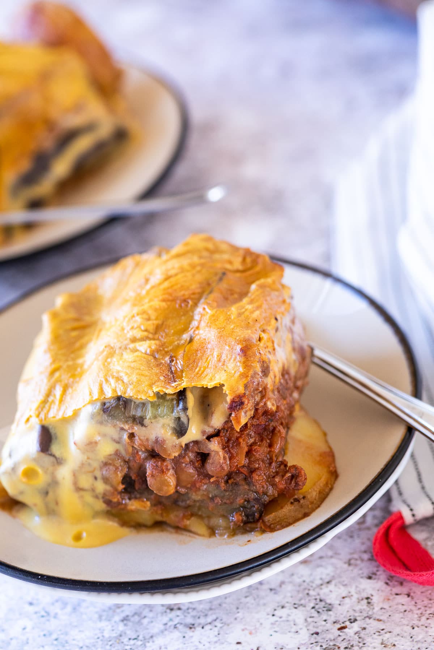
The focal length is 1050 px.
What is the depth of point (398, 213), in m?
0.529
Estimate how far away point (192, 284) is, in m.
0.385
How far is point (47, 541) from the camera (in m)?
0.366
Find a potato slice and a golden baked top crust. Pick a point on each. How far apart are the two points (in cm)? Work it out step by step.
Potato slice: pixel (314, 467), depth ≈ 36.8 cm
Golden baked top crust: pixel (165, 332), depth ≈ 37.1 cm
Offset in the image plane ≈ 7.1 cm
Depth offset = 37.1 - 36.8 = 0.3 cm
Total distance = √(offset in the image plane² + depth offset²) = √(7.1² + 0.3²) = 7.1 cm
